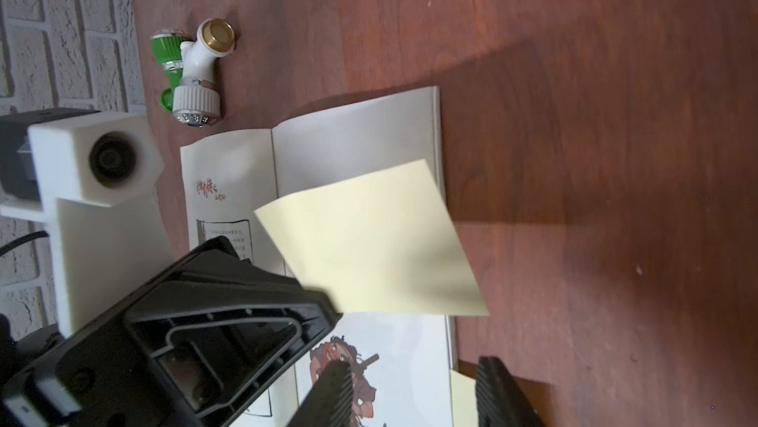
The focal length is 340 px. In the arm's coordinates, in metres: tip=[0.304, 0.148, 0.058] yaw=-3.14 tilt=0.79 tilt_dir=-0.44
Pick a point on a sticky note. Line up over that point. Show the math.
Sticky note: at (373, 241)
Going straight down, the gripper lands at: (512, 308)
Offset right in the picture ≈ -0.035 m
Offset up in the picture ≈ 0.028 m
Picture right, in the arm's axes = (cos(yaw), sin(yaw)) = (cos(-3.14), sin(-3.14)) = (-1.000, -0.002)
Picture up, in the arm's axes = (-sin(yaw), cos(yaw)) = (0.002, -1.000)
Move = offset right · picture right + offset up · picture up = -0.035 · (-1.000, -0.002) + 0.028 · (0.002, -1.000) = (0.035, -0.028) m
Target = tip + move = (0.304, 0.148) + (0.035, -0.028) = (0.339, 0.120) m
Distance to move = √(0.035² + (-0.028)²) = 0.045 m
Already lined up (within 0.02 m)? 0.045 ≥ 0.02, so no
